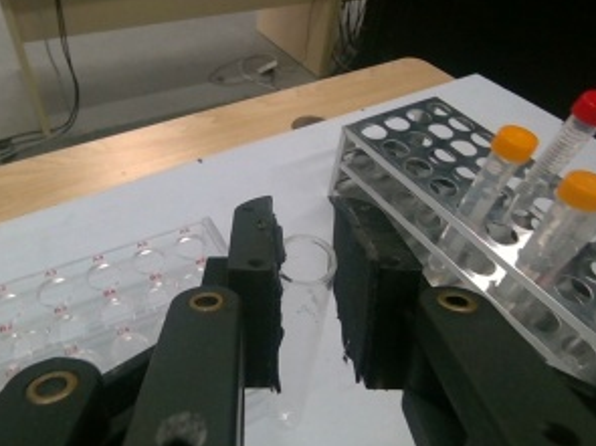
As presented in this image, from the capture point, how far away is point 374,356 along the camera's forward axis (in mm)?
84

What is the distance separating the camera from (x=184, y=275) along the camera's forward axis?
0.224 metres

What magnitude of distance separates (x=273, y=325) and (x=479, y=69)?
1.334m

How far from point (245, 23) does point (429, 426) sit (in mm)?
2544

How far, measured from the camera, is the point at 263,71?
1943 mm

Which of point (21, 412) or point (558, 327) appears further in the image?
point (558, 327)

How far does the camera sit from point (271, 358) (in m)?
0.082

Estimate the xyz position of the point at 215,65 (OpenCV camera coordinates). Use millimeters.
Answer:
(-379, -715, 1971)

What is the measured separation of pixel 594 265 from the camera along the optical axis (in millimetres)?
262

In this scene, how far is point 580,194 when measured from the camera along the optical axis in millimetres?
221

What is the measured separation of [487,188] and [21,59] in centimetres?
151.4

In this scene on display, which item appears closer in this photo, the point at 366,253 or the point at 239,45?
the point at 366,253

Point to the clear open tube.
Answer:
(306, 289)

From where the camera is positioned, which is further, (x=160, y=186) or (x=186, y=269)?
(x=160, y=186)

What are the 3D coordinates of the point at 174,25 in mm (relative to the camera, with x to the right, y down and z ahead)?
(-643, -1030, 2237)

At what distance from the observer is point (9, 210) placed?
35.5 centimetres

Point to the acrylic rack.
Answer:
[35, 319]

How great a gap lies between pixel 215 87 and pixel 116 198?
158.4 cm

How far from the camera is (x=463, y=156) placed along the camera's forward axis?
1.059 ft
